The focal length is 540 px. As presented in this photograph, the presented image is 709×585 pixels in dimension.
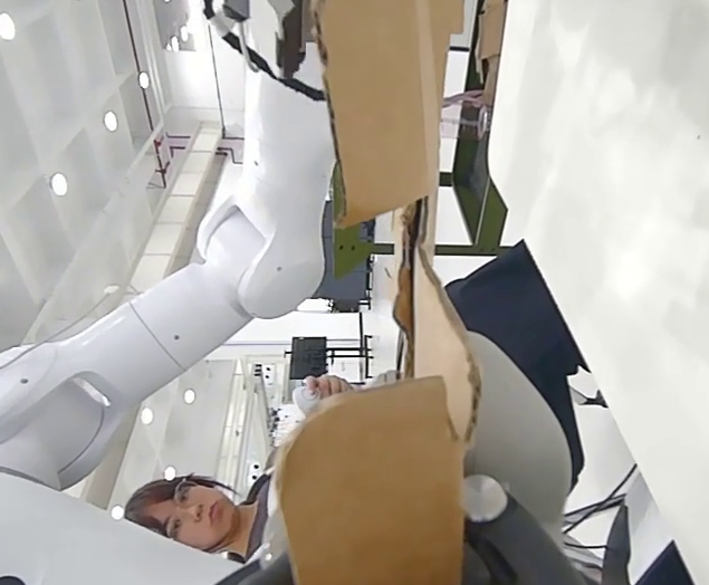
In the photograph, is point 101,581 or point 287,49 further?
point 101,581

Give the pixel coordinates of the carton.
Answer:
(375, 25)

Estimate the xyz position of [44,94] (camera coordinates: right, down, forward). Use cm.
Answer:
(-305.1, -192.4, 579.5)

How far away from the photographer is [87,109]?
638.9 centimetres

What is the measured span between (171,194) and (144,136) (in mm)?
889

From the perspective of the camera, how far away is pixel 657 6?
0.284 metres

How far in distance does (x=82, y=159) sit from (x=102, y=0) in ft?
6.079

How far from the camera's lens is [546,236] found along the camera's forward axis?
457 millimetres

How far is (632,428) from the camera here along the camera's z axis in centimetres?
31.2

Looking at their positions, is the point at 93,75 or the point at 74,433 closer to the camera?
the point at 74,433

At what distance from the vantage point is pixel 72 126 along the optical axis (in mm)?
6121

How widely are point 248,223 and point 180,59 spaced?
7214 mm

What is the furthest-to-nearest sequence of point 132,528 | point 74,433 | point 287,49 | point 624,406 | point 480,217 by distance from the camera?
point 480,217 → point 74,433 → point 132,528 → point 624,406 → point 287,49

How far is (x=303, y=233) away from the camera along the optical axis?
559 millimetres

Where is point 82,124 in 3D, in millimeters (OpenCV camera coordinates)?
(-2902, -1760, 6234)

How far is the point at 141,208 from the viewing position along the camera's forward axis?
6.767 metres

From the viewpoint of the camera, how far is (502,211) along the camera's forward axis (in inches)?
39.90

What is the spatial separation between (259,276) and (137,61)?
295.88 inches
